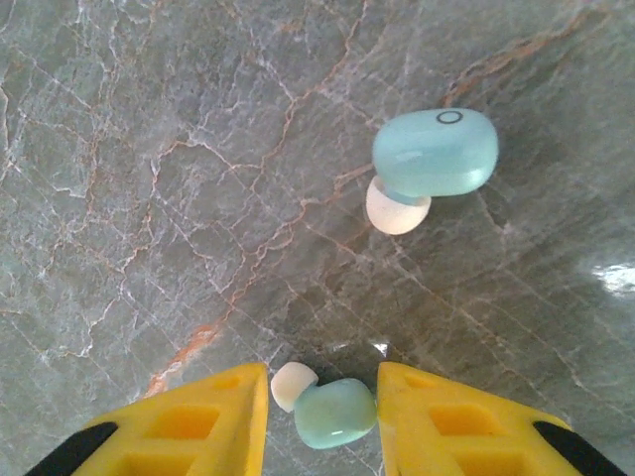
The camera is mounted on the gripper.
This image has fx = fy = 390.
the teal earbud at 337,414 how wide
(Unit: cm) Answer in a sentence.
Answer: The breadth of the teal earbud at 337,414 is about 1.9 cm.
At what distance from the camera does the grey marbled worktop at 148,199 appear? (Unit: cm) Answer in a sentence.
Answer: The z-distance from the camera to the grey marbled worktop at 148,199 is 10.8 cm.
